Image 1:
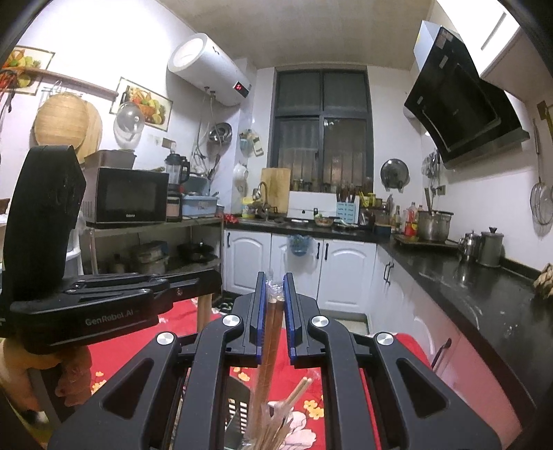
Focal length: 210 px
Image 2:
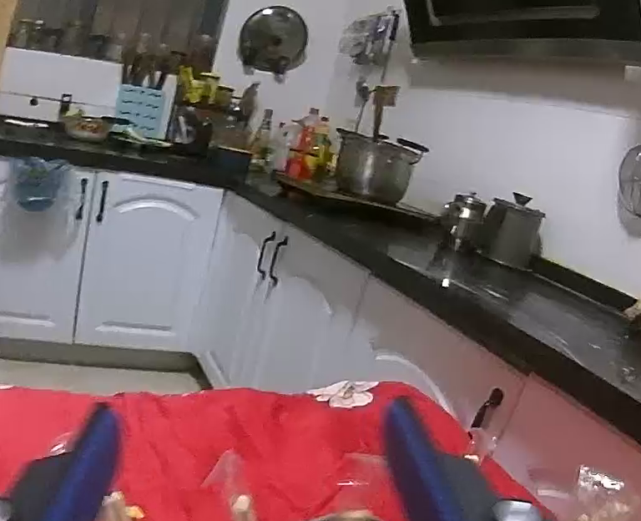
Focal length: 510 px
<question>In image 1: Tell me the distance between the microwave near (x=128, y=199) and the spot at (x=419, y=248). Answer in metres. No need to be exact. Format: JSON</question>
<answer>{"value_m": 1.5}</answer>
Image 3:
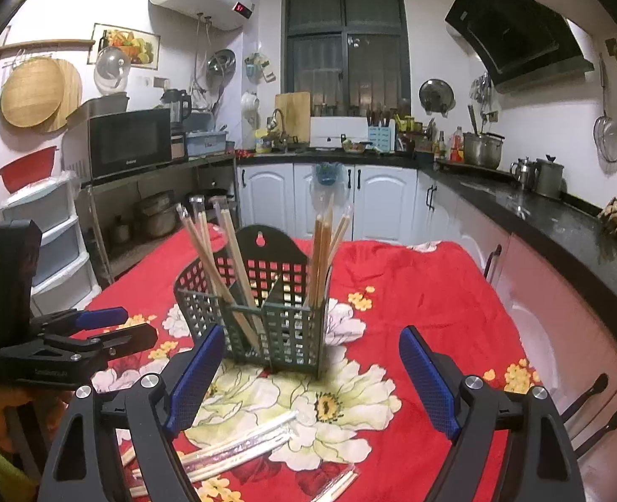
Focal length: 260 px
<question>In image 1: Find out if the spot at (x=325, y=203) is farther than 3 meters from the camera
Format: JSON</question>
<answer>{"value": false}</answer>
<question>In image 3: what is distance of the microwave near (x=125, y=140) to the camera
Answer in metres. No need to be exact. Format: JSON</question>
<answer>{"value_m": 0.8}</answer>
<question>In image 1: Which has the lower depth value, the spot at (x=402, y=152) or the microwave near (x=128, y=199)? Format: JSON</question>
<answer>{"value": "microwave near (x=128, y=199)"}</answer>
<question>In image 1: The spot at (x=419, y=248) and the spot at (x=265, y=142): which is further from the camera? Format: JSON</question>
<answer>{"value": "spot at (x=265, y=142)"}</answer>
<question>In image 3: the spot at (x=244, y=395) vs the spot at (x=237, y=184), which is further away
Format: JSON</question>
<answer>{"value": "spot at (x=237, y=184)"}</answer>
